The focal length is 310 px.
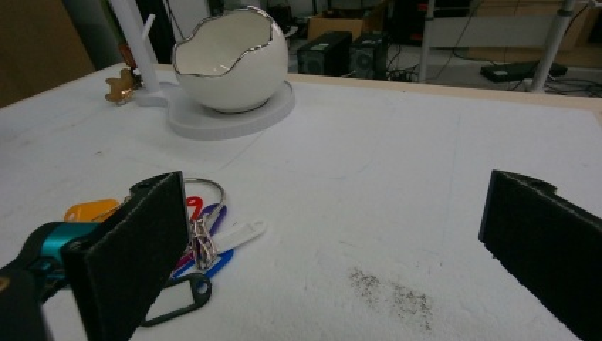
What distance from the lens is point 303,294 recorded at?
18.9cm

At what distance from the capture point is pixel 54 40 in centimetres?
156.2

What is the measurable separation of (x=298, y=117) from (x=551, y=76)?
2.25 meters

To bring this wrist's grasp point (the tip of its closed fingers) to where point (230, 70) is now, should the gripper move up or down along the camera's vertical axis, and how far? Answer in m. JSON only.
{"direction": "up", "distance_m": 0.108}

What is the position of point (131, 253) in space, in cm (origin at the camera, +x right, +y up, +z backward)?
(-3.5, -1.7, -6.3)

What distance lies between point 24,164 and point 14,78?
1.61m

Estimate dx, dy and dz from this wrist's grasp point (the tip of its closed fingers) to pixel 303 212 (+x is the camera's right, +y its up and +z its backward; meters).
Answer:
(-0.007, -0.027, -0.133)

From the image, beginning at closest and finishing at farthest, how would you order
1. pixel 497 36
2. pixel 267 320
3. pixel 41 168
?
pixel 267 320, pixel 41 168, pixel 497 36

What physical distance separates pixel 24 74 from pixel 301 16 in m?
2.38

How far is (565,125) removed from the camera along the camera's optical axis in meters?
0.31

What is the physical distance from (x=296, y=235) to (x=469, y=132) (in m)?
0.21

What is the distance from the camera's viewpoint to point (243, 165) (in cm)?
30.6

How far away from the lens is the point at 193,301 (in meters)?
0.19

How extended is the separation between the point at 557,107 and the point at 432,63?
2.12 m

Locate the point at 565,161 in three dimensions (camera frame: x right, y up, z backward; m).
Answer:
(0.229, 0.008, -0.265)

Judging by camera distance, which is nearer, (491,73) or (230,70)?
(230,70)

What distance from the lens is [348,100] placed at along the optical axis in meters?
0.40

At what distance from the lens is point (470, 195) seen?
9.56 inches

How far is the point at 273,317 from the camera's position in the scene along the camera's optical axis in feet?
0.59

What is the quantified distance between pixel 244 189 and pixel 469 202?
0.18m

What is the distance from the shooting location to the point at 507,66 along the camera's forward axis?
6.544 feet

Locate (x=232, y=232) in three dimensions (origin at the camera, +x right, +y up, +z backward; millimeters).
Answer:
(-51, -47, -232)

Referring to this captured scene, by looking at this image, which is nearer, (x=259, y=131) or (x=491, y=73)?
(x=259, y=131)

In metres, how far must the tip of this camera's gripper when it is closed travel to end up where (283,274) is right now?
0.11

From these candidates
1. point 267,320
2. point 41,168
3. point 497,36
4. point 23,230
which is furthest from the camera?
point 497,36

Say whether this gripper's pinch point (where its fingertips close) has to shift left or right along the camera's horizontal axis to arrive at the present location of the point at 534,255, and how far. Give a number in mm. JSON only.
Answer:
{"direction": "right", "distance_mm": 48}

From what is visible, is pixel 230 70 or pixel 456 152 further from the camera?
pixel 230 70
